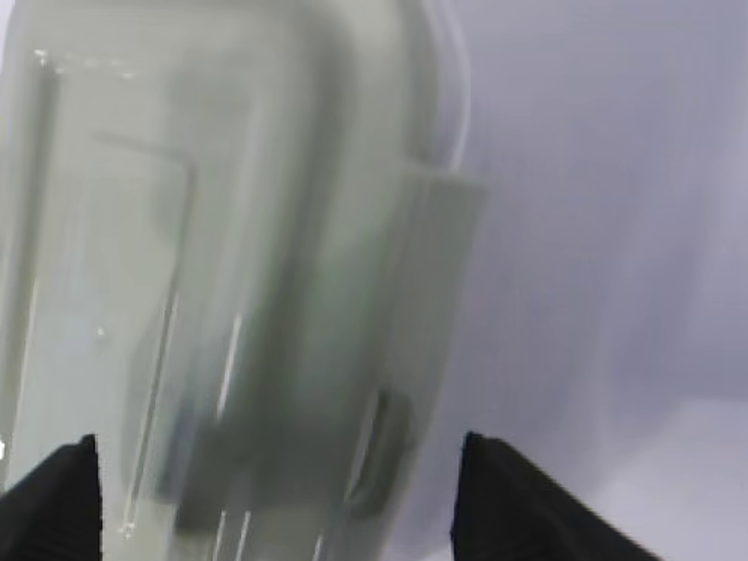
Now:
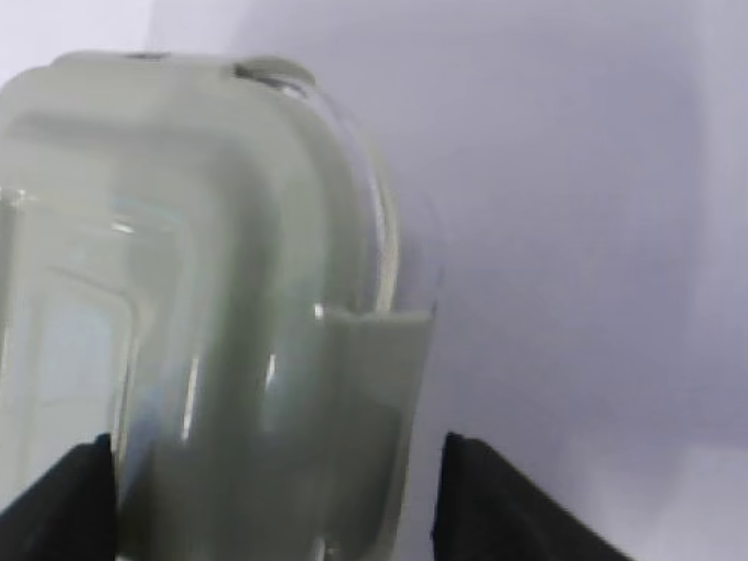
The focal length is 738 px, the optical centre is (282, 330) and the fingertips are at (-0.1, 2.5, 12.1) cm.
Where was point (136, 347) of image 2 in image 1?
[192, 217]
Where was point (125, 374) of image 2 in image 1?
[178, 248]
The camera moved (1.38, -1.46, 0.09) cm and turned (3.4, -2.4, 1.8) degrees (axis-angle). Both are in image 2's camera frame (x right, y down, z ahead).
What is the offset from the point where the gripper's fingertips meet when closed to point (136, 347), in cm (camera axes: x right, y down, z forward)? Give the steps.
Match in image 1: (192, 217)
Lens distortion: small
Corrected for the turn = (192, 217) rotated by (-3.4, 2.4, -1.8) degrees = (221, 264)
Shift in x = 221 - 136 = 85 px
Pixels from centre = 221 - 282 = -61 px
Depth = (focal length * move right - pixels from centre * move ahead) / shift = (738 * 1.38 - (-61) * 0.09) / 85 = (1018.44 - (-5.49)) / 85 = 1023.93 / 85 = 12.0 cm
Right of the camera = (x - centre x) * depth / focal length = (136 - 282) * 12.0 / 738 = -2.4 cm
Down from the camera = (y - centre y) * depth / focal length = (347 - 330) * 12.0 / 738 = 0.3 cm
Offset = (right, down, depth) - fingertips = (-2.4, 0.3, 12.0) - (-0.1, 2.5, 12.1) = (-2.3, -2.2, -0.1) cm
Would closing now pinch that exact spot? no
